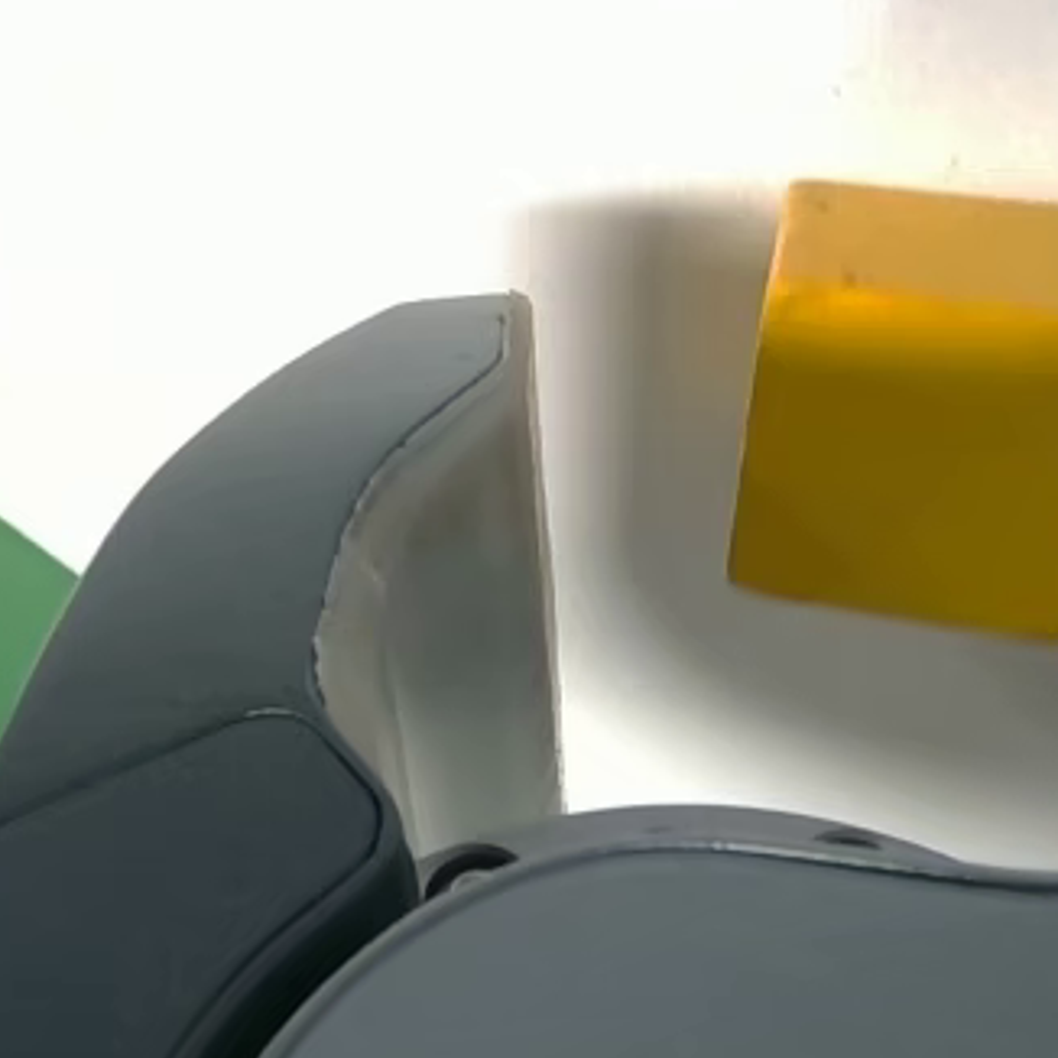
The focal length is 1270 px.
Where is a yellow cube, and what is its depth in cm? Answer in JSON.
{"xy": [942, 410], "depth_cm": 13.6}
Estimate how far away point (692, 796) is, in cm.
22.0
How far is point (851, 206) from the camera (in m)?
0.158
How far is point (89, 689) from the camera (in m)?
0.078
